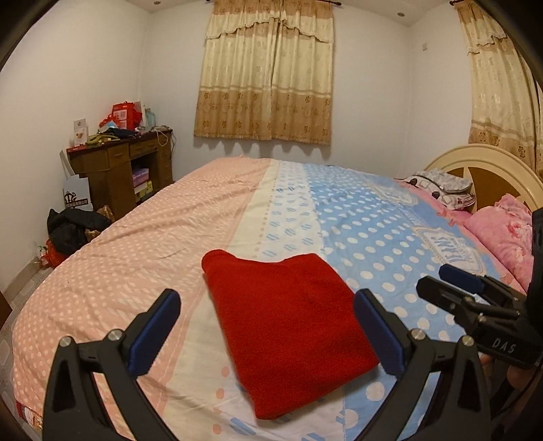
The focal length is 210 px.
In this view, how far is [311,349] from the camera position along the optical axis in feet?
0.671

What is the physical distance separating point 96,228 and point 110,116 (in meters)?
1.285

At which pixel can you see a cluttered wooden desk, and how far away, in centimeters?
(119,163), 131.9 centimeters

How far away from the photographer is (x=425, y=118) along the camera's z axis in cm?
141.0

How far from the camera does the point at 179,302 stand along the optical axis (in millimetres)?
102

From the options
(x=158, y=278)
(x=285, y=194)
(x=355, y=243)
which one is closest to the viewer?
(x=158, y=278)

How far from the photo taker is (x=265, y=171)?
3.508 feet

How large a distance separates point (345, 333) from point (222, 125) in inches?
89.11

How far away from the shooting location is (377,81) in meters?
1.619

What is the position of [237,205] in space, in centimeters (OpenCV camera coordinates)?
(-8.6, -8.2, 63.7)

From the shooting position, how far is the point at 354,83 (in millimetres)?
1690

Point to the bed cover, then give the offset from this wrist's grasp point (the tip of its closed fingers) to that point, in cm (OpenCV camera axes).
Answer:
(135,257), offset (-26.6, 2.0, 23.6)

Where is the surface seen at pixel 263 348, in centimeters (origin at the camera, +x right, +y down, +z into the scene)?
(-0.2, 13.1, 20.5)

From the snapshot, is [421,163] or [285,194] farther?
[421,163]

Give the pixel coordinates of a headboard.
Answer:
[485,163]

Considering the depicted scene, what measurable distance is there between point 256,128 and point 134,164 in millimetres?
1342

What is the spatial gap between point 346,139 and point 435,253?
1.918 meters

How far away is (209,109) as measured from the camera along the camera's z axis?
6.309 ft

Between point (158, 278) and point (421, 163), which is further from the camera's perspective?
point (421, 163)

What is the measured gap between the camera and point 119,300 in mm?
266

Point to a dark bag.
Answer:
[75,227]

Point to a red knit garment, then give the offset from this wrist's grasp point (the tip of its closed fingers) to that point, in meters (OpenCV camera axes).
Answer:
(288, 329), offset (0.029, 0.083, 0.100)
